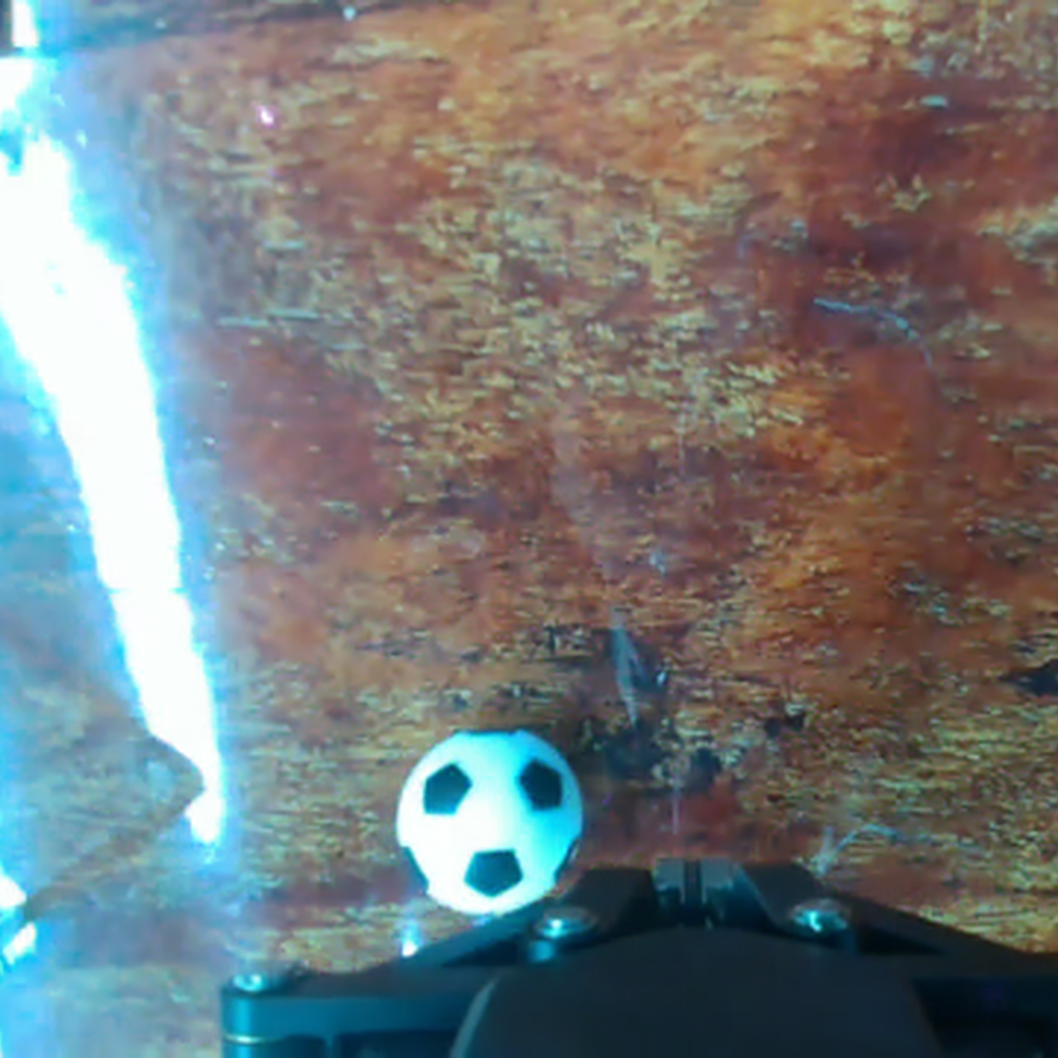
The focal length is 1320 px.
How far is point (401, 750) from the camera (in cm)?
27.6
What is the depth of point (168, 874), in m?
0.286
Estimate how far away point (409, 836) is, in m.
0.248
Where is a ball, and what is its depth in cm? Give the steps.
Location: (486, 818)
Endpoints: (395, 822), (583, 822)
Size in the image = 583 - 395 = 188 px
Actual size ≈ 3.5 cm
Distance from the camera = focal length × actual size / size in the image = 1320 × 3.5 / 188 = 24.6 cm
